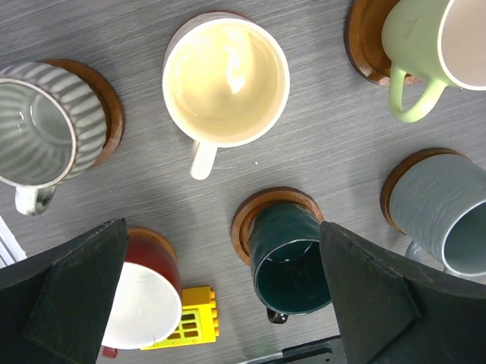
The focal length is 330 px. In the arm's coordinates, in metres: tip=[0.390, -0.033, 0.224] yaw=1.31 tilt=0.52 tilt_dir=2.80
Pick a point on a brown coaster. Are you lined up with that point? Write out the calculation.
Brown coaster: pixel (276, 195)
Going straight down, the gripper lands at: (216, 153)
Error right in the picture ≈ 0.066 m
Error up in the picture ≈ -0.068 m
Picture right, in the arm's axes = (cos(yaw), sin(yaw)) = (cos(1.31), sin(1.31)) = (0.258, 0.966)
Picture up, in the arm's axes = (-sin(yaw), cos(yaw)) = (-0.966, 0.258)
Move = error right × picture right + error up × picture up = 0.066 × (0.258, 0.966) + (-0.068) × (-0.966, 0.258) = (0.083, 0.046) m
New position = tip + move = (0.390, -0.033) + (0.083, 0.046) = (0.473, 0.013) m
Distance to move = √(0.083² + 0.046²) = 0.095 m
Lined up (within 0.02 m)? 0.095 ≥ 0.02, so no
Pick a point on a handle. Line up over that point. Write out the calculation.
Handle: pixel (204, 151)
Going straight down, the gripper lands at: (216, 153)
Error right in the picture ≈ -0.010 m
Error up in the picture ≈ 0.003 m
Picture right, in the arm's axes = (cos(yaw), sin(yaw)) = (cos(1.31), sin(1.31)) = (0.258, 0.966)
Picture up, in the arm's axes = (-sin(yaw), cos(yaw)) = (-0.966, 0.258)
Move = error right × picture right + error up × picture up = -0.010 × (0.258, 0.966) + 0.003 × (-0.966, 0.258) = (-0.005, -0.009) m
New position = tip + move = (0.390, -0.033) + (-0.005, -0.009) = (0.385, -0.042) m
Distance to move = √((-0.005)² + (-0.009)²) = 0.010 m
Already lined up (within 0.02 m)? 0.010 < 0.02, so yes
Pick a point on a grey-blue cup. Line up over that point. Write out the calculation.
Grey-blue cup: pixel (439, 212)
Going straight down, the gripper lands at: (216, 153)
Error right in the picture ≈ 0.204 m
Error up in the picture ≈ -0.059 m
Picture right, in the arm's axes = (cos(yaw), sin(yaw)) = (cos(1.31), sin(1.31)) = (0.258, 0.966)
Picture up, in the arm's axes = (-sin(yaw), cos(yaw)) = (-0.966, 0.258)
Move = error right × picture right + error up × picture up = 0.204 × (0.258, 0.966) + (-0.059) × (-0.966, 0.258) = (0.110, 0.182) m
New position = tip + move = (0.390, -0.033) + (0.110, 0.182) = (0.500, 0.149) m
Distance to move = √(0.110² + 0.182²) = 0.213 m
Already lined up (within 0.02 m)? 0.213 ≥ 0.02, so no
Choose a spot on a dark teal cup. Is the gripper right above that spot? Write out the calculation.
Dark teal cup: pixel (288, 280)
Going straight down, the gripper lands at: (216, 153)
Error right in the picture ≈ 0.079 m
Error up in the picture ≈ -0.157 m
Picture right, in the arm's axes = (cos(yaw), sin(yaw)) = (cos(1.31), sin(1.31)) = (0.258, 0.966)
Picture up, in the arm's axes = (-sin(yaw), cos(yaw)) = (-0.966, 0.258)
Move = error right × picture right + error up × picture up = 0.079 × (0.258, 0.966) + (-0.157) × (-0.966, 0.258) = (0.172, 0.036) m
New position = tip + move = (0.390, -0.033) + (0.172, 0.036) = (0.562, 0.003) m
Distance to move = √(0.172² + 0.036²) = 0.176 m
Lined up (within 0.02 m)? 0.176 ≥ 0.02, so no
